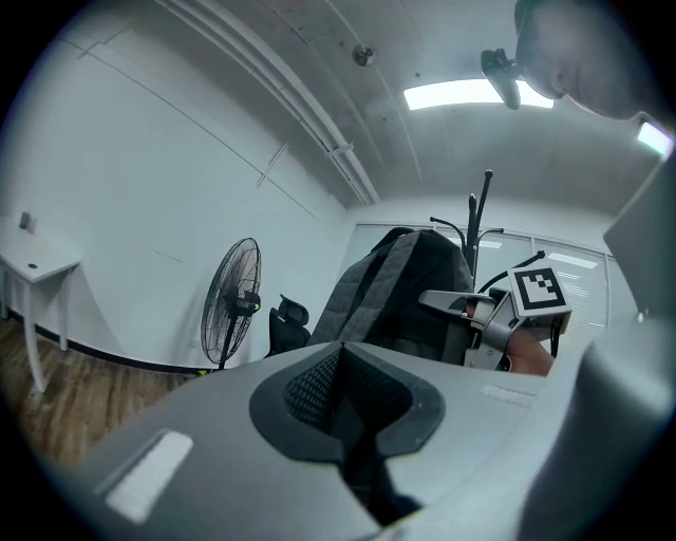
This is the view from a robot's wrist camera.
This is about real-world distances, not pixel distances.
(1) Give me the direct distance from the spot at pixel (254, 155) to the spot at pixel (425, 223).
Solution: 1.91 m
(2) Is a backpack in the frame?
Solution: yes
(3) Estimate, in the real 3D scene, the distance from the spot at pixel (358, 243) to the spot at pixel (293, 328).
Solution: 1.38 m
